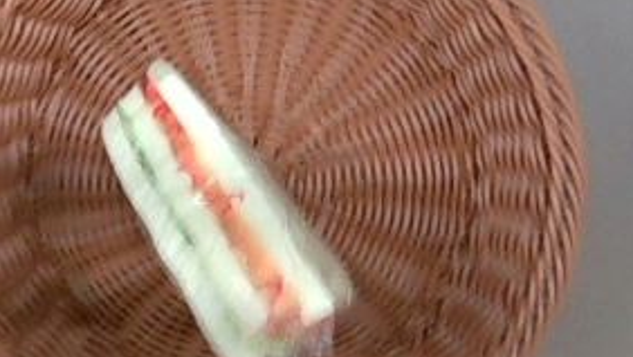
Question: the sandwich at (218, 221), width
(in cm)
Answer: 5.7 cm

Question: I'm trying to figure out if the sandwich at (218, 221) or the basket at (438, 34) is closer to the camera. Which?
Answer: The sandwich

